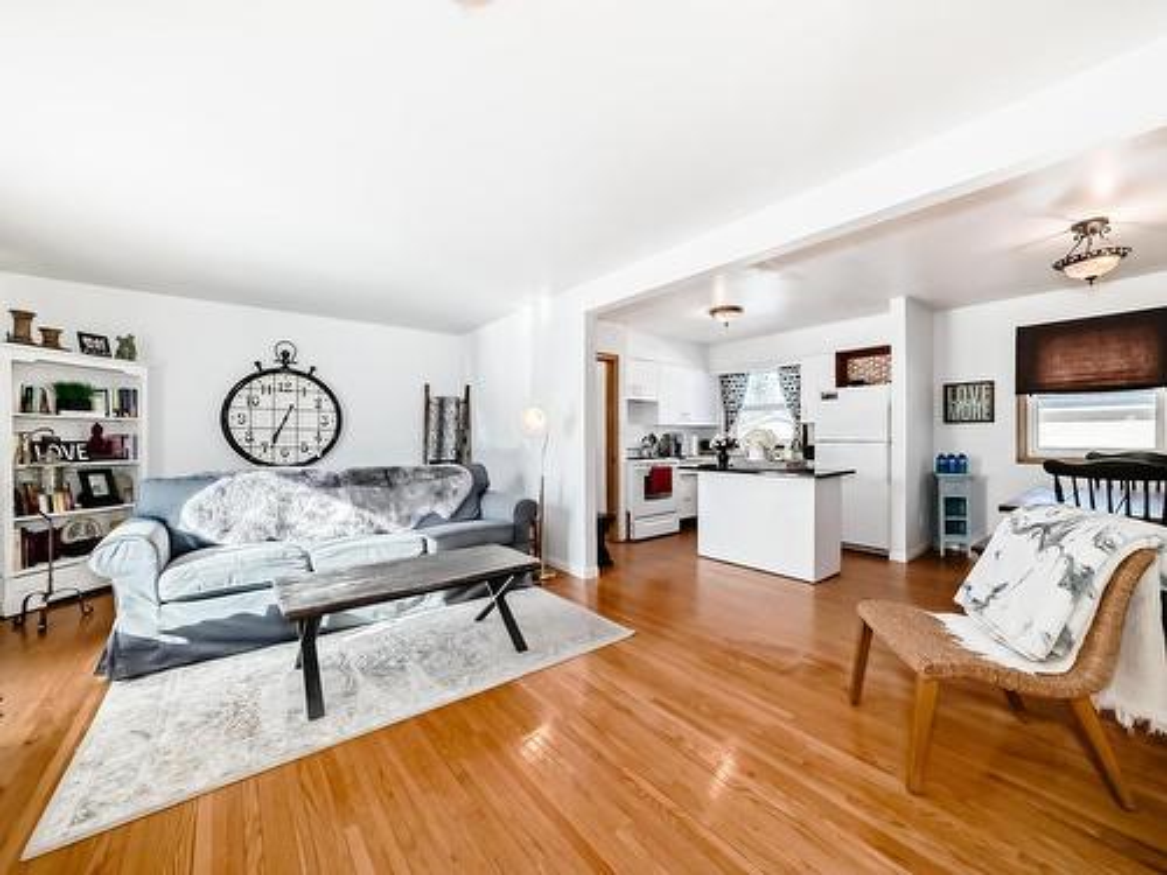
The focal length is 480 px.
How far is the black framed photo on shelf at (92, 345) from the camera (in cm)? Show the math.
Edges: (77, 342), (111, 347)
Physical size ≈ 26.0 cm
Apparent size = sqrt((111 - 77)^2 + (347 - 342)^2) = 34 px
Distance = focal length * physical size / apparent size = 480 * 26.0 / 34 = 367.1 cm
